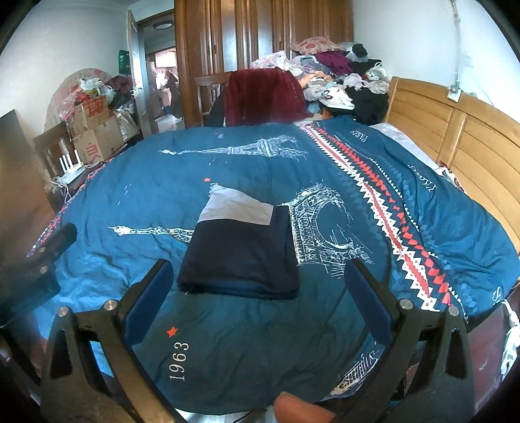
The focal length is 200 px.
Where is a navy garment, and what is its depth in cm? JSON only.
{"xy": [231, 257], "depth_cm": 43.3}
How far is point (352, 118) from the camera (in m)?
1.262
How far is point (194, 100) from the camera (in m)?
1.940
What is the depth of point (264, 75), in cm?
134.6
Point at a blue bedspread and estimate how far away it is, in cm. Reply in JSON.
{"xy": [358, 196], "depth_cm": 61.1}
